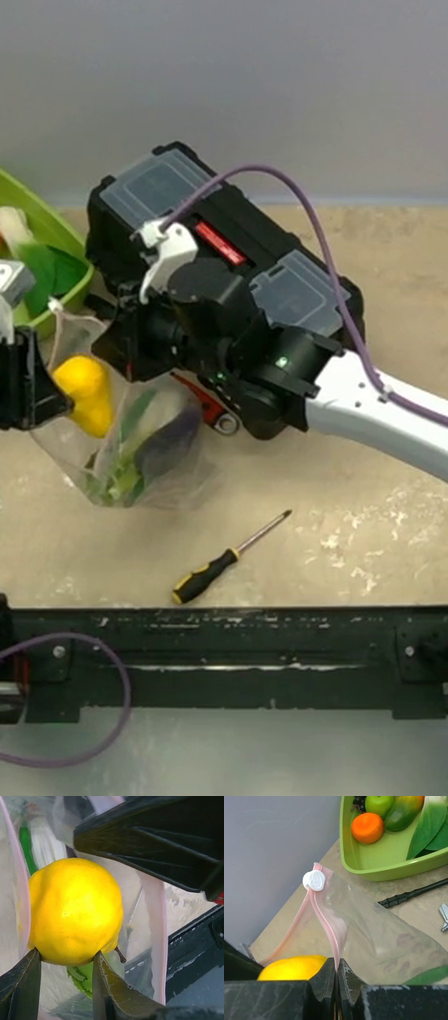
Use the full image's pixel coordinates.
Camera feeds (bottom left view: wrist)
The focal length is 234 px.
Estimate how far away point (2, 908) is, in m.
0.39
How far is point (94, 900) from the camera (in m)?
0.12
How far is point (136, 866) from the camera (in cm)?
13.7
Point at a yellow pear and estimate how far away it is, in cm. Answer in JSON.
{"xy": [74, 910], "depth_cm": 12.2}
